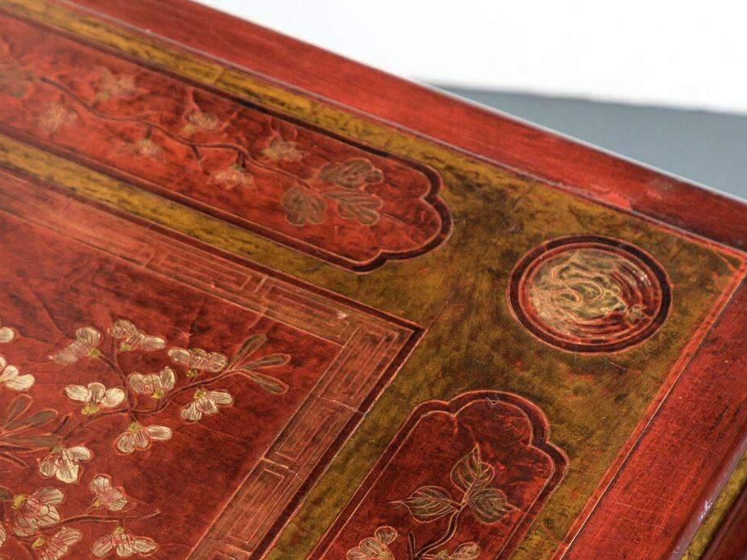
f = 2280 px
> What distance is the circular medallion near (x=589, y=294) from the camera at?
86.1cm
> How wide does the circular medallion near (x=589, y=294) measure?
6.0cm
